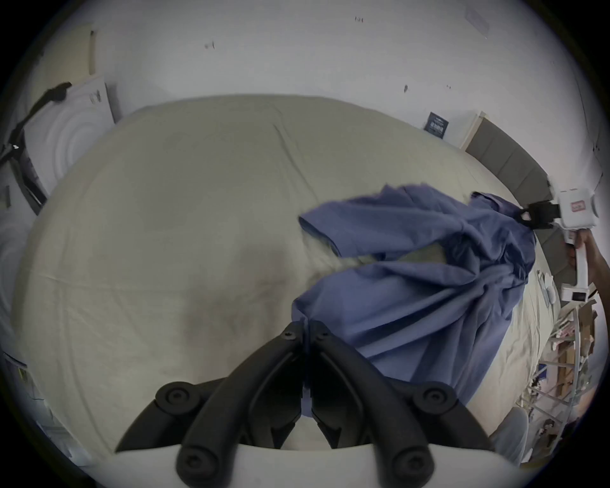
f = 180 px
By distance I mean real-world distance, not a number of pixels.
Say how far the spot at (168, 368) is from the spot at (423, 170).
It's about 54 centimeters.
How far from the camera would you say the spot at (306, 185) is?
Roughly 23 centimeters.
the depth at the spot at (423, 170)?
Looks like 34 centimeters.
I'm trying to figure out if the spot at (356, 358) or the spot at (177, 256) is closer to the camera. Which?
The spot at (356, 358) sits closer.
